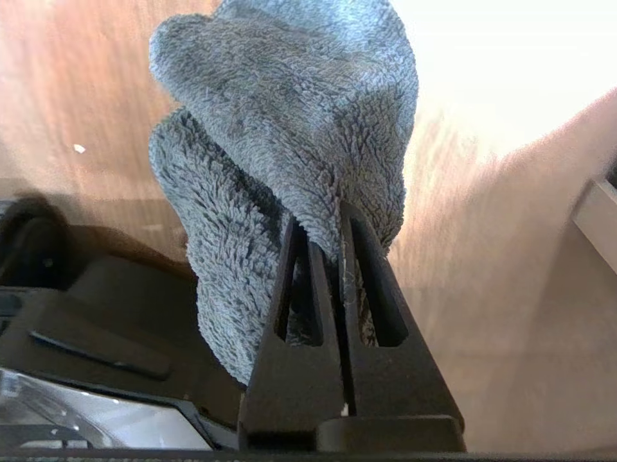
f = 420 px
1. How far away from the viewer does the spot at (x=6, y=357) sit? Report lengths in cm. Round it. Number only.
29
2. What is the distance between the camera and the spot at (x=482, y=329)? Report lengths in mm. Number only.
684
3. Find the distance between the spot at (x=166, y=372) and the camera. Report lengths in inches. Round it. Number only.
15
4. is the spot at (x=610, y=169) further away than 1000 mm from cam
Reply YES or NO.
NO
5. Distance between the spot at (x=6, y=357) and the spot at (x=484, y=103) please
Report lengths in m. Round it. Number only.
0.48
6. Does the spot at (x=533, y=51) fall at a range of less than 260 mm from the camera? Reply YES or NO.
NO
